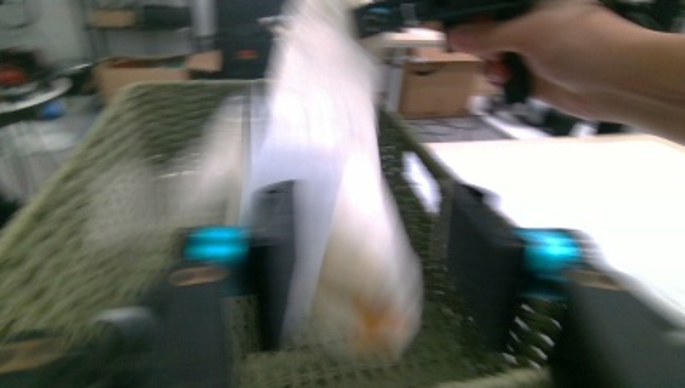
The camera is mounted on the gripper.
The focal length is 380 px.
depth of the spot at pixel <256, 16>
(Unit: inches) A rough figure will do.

Approximately 105 inches.

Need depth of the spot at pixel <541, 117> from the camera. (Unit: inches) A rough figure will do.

Close to 99 inches.

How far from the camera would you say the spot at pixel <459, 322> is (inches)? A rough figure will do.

Somewhere near 12 inches.

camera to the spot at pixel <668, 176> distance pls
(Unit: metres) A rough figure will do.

About 0.57 metres from the camera.

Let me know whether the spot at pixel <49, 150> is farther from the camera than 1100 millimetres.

Yes

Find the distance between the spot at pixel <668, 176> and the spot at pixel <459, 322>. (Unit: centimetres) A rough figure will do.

49 centimetres or so.

